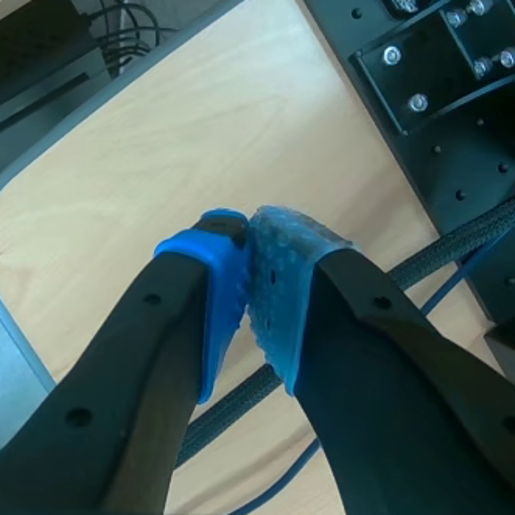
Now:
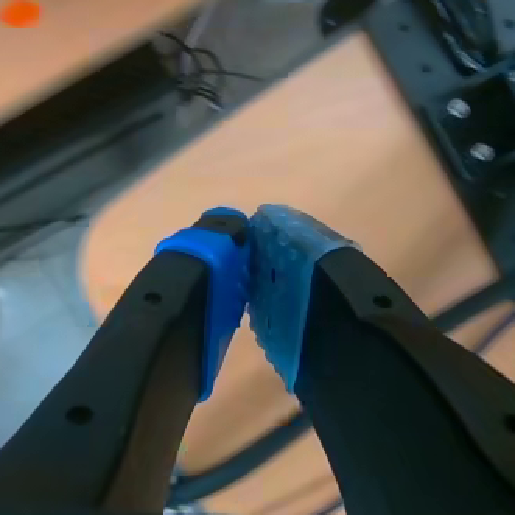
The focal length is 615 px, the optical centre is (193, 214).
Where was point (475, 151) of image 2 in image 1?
[410, 103]
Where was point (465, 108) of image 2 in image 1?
[398, 55]
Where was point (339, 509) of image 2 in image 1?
[280, 491]
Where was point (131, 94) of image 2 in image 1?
[47, 54]
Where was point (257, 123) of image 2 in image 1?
[172, 81]
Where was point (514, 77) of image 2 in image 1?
[449, 18]
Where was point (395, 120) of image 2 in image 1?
[324, 71]
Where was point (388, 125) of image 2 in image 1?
[316, 77]
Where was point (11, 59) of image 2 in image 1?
out of view
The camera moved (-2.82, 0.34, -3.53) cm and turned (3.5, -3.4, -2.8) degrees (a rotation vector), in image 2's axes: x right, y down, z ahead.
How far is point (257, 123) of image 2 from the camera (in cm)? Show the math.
In image 1: (172, 81)
Lens distortion: small
Corrected for the turn = (172, 81) rotated by (-3.5, 3.4, 2.8) degrees = (214, 120)
Parallax in x = 214 − 257 = -43 px
Pixels from centre = 214 − 193 = 21 px
Depth = (focal length × move right − pixels from centre × move ahead) / parallax = (615 × (-2.82) − 21 × (-3.53)) / (-43) = (-1734.3 − (-74.13)) / (-43) = -1660.17 / (-43) = 38.6 cm
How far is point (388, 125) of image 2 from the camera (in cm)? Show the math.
In image 1: (316, 77)
Lens distortion: small
Corrected for the turn = (316, 77) rotated by (-3.5, 3.4, 2.8) degrees = (359, 121)
Parallax in x = 359 − 388 = -29 px
Pixels from centre = 359 − 193 = 166 px
Depth = (focal length × move right − pixels from centre × move ahead) / parallax = (615 × (-2.82) − 166 × (-3.53)) / (-29) = (-1734.3 − (-585.98)) / (-29) = -1148.32 / (-29) = 39.6 cm
